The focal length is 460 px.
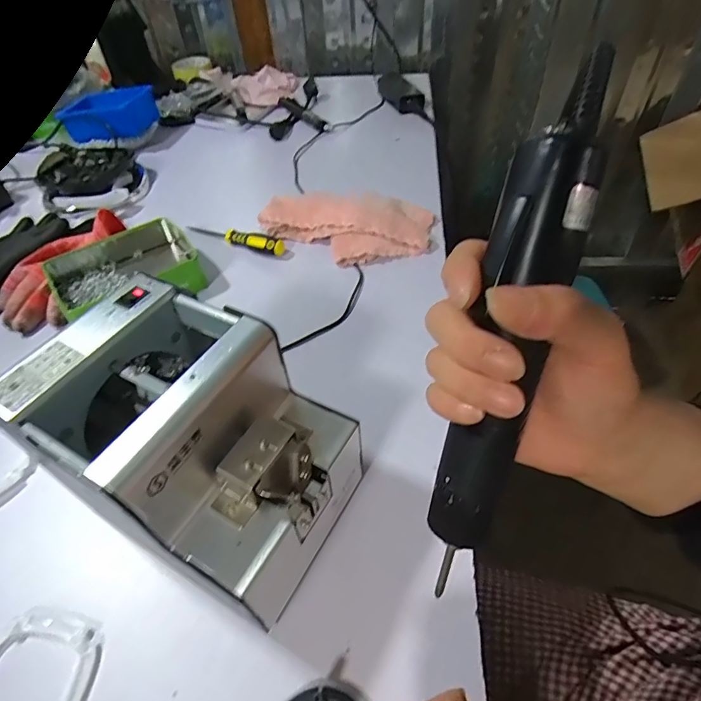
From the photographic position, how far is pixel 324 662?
0.28 meters

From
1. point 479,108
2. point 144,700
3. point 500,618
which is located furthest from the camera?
point 479,108

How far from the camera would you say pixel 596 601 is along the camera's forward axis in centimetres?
46.4

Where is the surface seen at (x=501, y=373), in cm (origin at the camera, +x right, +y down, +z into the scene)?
(6.5, 1.0, 19.9)

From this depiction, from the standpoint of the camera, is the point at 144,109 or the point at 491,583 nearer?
the point at 491,583

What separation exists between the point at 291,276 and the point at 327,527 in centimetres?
32.5

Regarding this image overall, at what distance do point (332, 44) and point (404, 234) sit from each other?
0.73 m

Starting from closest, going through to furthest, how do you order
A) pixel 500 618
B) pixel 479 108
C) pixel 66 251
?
1. pixel 500 618
2. pixel 66 251
3. pixel 479 108

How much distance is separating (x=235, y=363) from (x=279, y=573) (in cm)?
15.1

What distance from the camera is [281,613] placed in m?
0.30

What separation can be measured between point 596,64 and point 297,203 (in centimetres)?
43.6

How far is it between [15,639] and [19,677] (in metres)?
0.02

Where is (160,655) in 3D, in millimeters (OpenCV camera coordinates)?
(-121, 194, 290)

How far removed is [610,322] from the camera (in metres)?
0.19

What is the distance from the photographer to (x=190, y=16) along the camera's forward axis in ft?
3.24

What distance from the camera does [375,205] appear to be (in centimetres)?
56.3

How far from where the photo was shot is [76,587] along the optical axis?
32.4cm

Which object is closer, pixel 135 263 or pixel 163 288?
pixel 163 288

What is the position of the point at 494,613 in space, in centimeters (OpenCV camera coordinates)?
(13.9, 25.5, 44.2)

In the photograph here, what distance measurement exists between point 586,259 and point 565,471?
1.19 meters

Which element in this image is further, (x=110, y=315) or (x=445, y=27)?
(x=445, y=27)

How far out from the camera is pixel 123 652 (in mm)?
293

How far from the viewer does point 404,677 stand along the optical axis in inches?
10.94
